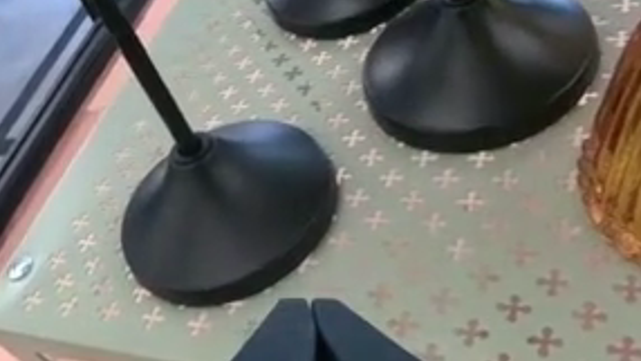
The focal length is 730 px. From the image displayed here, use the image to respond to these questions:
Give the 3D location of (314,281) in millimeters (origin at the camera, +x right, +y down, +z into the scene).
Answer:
(-2, 28, 203)

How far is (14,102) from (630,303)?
2691 millimetres

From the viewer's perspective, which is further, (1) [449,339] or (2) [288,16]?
(2) [288,16]

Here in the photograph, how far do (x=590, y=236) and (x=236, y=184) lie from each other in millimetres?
95

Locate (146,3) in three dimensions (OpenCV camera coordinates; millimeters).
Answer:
(-160, -161, 656)

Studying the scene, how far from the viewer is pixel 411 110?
0.728ft

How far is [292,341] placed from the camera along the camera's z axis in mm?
88

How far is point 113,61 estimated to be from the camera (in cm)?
60.8

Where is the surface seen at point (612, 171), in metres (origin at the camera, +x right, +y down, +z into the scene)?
(0.067, -0.002, 0.175)

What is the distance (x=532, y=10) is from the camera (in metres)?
0.224

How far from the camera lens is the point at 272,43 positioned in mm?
290

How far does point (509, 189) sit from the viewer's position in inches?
8.13

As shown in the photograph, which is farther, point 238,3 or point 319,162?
point 238,3

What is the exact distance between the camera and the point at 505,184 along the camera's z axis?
0.683 feet

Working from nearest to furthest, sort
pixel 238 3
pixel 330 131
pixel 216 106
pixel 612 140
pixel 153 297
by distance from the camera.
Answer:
1. pixel 612 140
2. pixel 153 297
3. pixel 330 131
4. pixel 216 106
5. pixel 238 3

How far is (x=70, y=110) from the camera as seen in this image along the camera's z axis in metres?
0.567

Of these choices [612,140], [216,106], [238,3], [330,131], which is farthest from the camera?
[238,3]

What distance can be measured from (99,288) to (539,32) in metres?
0.156

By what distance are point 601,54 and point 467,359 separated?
0.361 ft

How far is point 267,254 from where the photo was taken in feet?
0.664

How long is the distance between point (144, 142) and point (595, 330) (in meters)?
0.173

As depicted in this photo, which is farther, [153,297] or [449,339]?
[153,297]

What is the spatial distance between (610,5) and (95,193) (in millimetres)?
187
